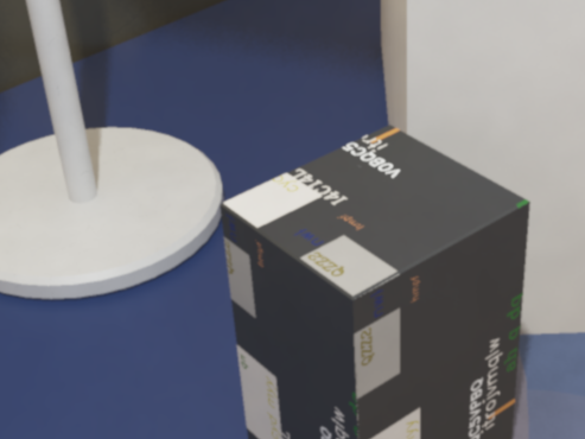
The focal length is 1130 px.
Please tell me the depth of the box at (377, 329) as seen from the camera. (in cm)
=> About 35.4 centimetres.
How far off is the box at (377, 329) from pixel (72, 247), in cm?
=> Just about 24.8 centimetres.
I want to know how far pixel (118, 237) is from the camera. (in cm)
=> 56.6 centimetres, roughly.
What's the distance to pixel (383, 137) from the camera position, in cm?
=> 41.6 centimetres.
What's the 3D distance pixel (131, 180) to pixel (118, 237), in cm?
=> Close to 5.2 centimetres.
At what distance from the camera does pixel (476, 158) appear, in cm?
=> Maybe 45.3 centimetres.
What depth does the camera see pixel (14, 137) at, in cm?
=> Roughly 68.3 centimetres from the viewpoint.
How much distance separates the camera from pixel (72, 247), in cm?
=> I'd estimate 56.1 centimetres.
